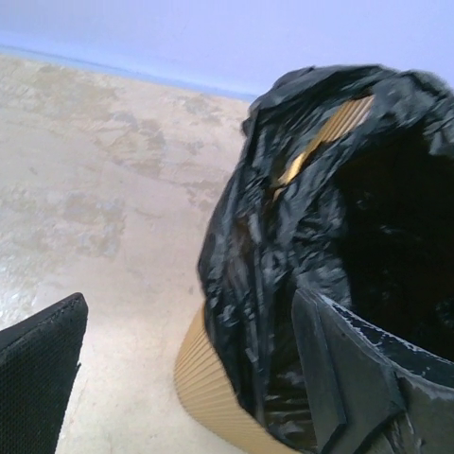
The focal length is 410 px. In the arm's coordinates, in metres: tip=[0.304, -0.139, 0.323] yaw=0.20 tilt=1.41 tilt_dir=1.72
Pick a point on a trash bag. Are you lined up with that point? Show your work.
Trash bag: pixel (391, 207)
Going straight down, the gripper lands at: (114, 413)
Offset right in the picture ≈ 0.172 m
Offset up in the picture ≈ 0.125 m
Picture right, in the arm's axes = (cos(yaw), sin(yaw)) = (cos(0.20), sin(0.20)) = (0.980, 0.199)
Picture up, in the arm's axes = (-sin(yaw), cos(yaw)) = (-0.199, 0.980)
Move = offset right × picture right + offset up × picture up = 0.172 × (0.980, 0.199) + 0.125 × (-0.199, 0.980) = (0.144, 0.157) m
New position = tip + move = (0.304, -0.139) + (0.144, 0.157) = (0.448, 0.018) m
Length of the move = √(0.144² + 0.157²) = 0.213 m
Lined up (within 0.02 m)? 0.213 ≥ 0.02, so no
